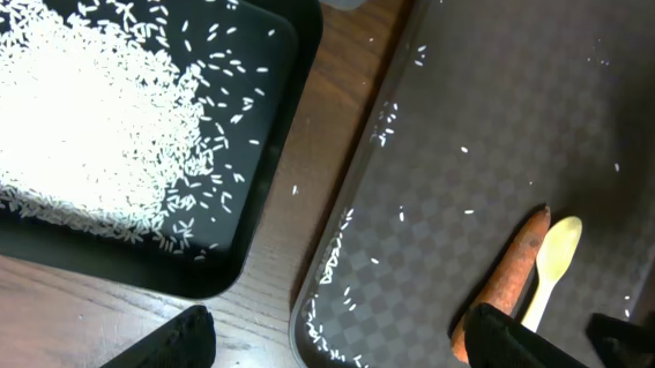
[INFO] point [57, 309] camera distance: 235 mm
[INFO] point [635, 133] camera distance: 297 mm
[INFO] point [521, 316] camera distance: 281 mm
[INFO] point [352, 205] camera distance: 259 mm
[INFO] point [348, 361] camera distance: 269 mm
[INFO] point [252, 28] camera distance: 237 mm
